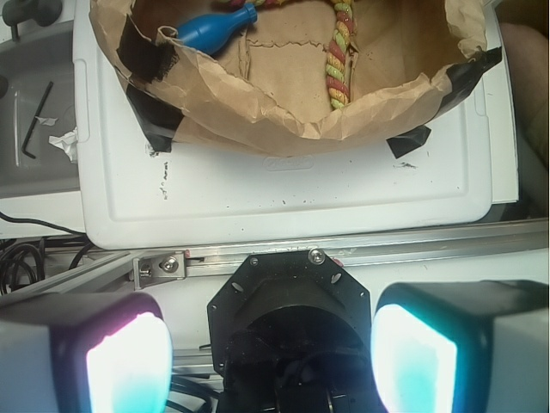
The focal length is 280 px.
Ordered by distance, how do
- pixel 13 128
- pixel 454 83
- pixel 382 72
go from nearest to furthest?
pixel 454 83 < pixel 382 72 < pixel 13 128

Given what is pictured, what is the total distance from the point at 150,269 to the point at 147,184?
90mm

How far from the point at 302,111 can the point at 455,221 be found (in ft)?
0.657

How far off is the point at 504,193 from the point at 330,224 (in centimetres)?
19.8

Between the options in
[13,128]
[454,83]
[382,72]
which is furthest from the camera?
[13,128]

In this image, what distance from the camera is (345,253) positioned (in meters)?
0.294

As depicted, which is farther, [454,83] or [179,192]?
[179,192]

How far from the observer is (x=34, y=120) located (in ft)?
1.248

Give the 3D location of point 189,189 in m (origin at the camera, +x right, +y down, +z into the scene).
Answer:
(-0.076, -0.021, 0.299)

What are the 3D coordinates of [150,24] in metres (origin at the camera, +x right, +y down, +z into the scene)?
(-0.116, -0.194, 0.283)

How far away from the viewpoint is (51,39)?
0.323m

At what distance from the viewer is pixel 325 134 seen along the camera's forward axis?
157 millimetres

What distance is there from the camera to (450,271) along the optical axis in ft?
0.957

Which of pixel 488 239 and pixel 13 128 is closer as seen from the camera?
pixel 488 239

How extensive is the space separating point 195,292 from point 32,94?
37.3cm

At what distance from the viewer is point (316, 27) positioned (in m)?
0.289

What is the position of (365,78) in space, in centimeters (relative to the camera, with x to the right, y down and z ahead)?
(10.7, -13.5, 28.5)

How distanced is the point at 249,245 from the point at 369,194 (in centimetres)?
13.6

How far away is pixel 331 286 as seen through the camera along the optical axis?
28.7 centimetres

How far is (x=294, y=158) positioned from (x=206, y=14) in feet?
0.577

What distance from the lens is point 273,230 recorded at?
297 mm

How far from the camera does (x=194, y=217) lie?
299mm

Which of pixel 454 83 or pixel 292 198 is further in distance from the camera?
pixel 292 198
